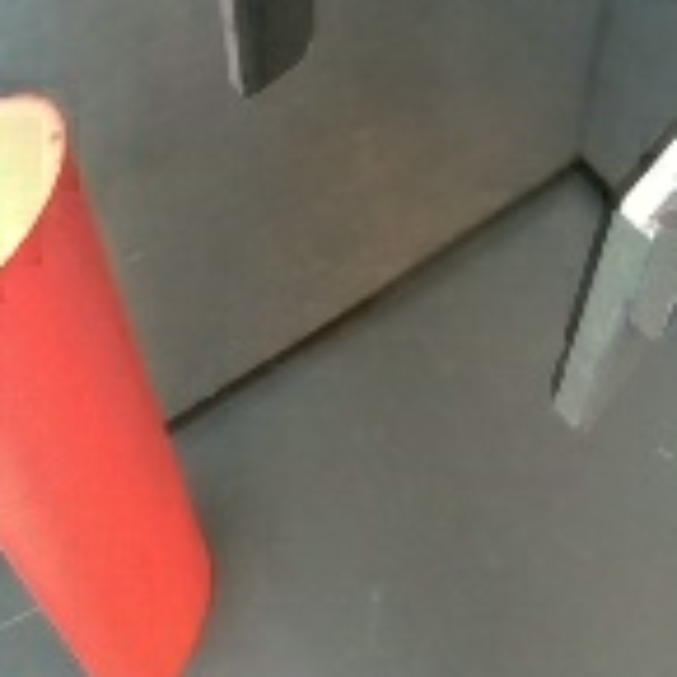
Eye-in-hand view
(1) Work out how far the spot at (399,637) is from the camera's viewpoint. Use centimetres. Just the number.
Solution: 25.3
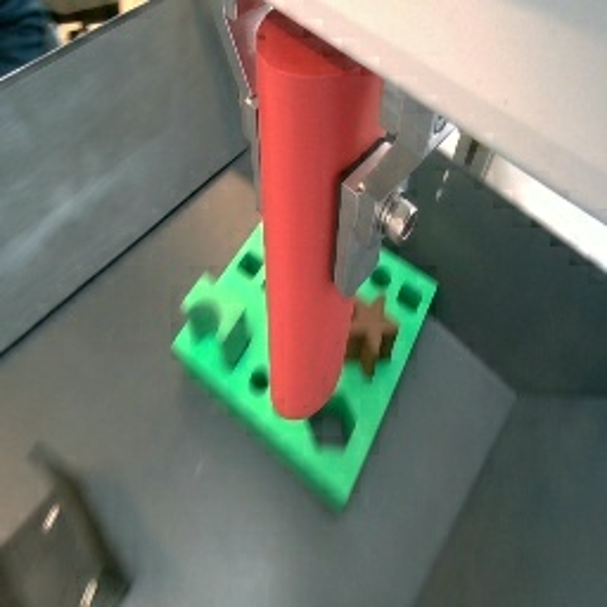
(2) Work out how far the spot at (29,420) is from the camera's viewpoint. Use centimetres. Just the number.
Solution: 43.5
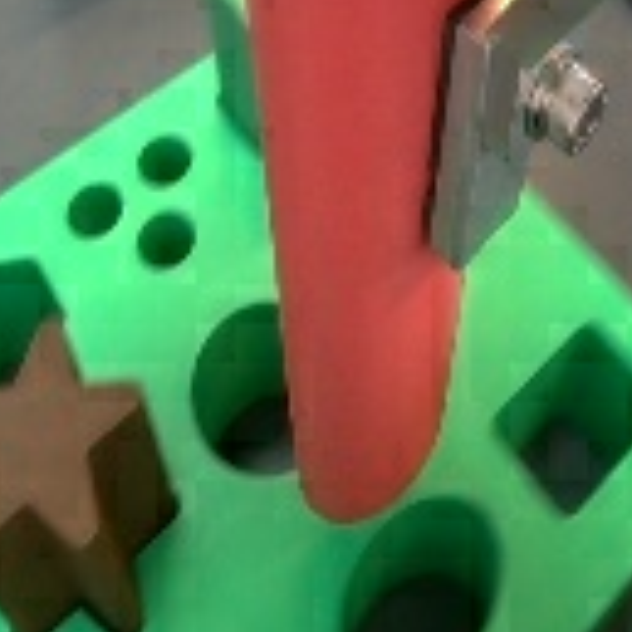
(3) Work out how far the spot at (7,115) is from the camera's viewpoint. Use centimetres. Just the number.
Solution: 39.8
